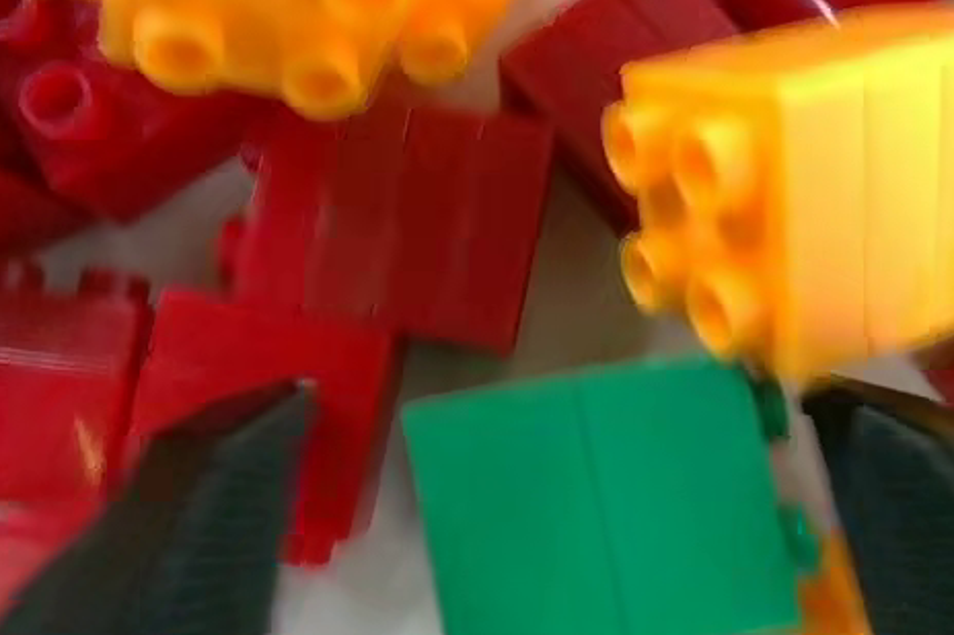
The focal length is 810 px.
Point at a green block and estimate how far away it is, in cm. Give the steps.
Location: (601, 510)
Edge pixels: (430, 550), (774, 486)
Size in pixels = √((774 - 430)² + (550 - 486)²) = 350 px
Actual size ≈ 4.0 cm
Depth = focal length · actual size / size in pixels = 810 · 4.0 / 350 = 9.3 cm
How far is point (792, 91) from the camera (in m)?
0.074
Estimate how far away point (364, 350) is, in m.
0.098
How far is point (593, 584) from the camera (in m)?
0.091
